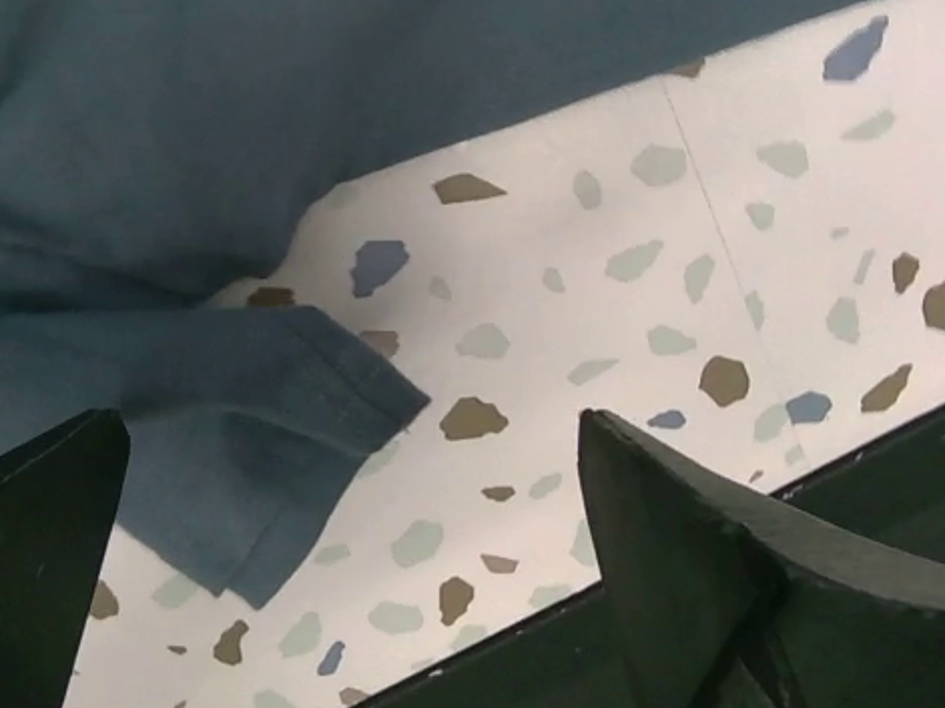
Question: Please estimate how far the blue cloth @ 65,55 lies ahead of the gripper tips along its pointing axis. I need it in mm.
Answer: 78 millimetres

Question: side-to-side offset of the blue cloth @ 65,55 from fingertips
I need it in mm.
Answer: 65 millimetres to the left

